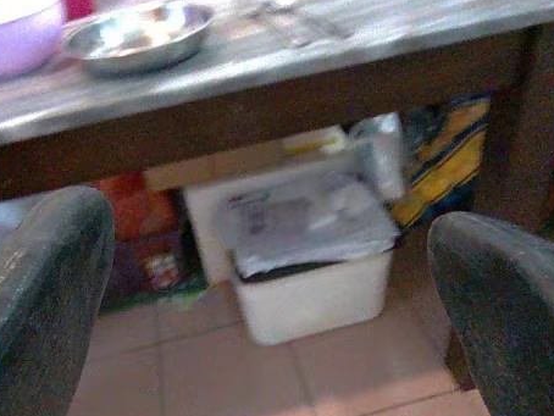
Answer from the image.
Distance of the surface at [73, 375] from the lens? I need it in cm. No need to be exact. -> 8
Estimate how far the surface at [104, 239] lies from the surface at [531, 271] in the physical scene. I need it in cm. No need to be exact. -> 7
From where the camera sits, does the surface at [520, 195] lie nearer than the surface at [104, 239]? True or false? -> false
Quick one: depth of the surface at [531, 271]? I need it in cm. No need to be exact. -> 7
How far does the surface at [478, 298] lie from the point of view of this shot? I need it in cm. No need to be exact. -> 9
